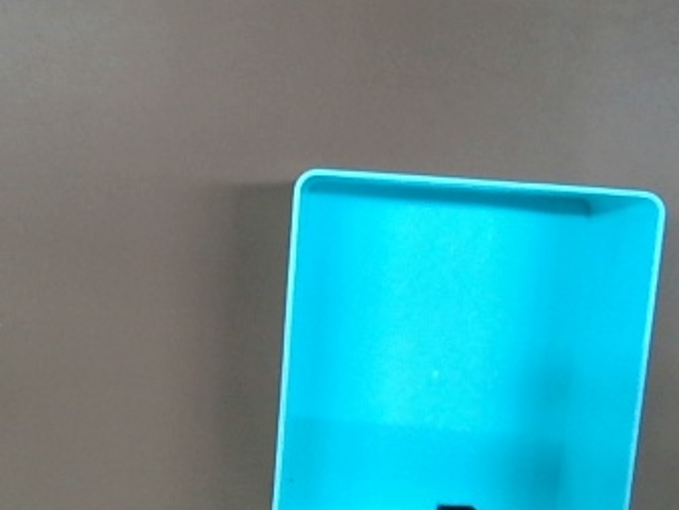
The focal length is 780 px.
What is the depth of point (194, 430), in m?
0.630
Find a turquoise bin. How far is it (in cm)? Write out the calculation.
Location: (472, 317)
Endpoints: (282, 396), (638, 421)
Apparent size = √((638 − 282)² + (421 − 396)²) = 357 px
Real size ≈ 25.9 cm
Distance = focal length × real size ÷ apparent size = 780 × 25.9 ÷ 357 = 56.6 cm
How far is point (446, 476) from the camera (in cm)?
62.5
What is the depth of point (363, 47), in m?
0.591
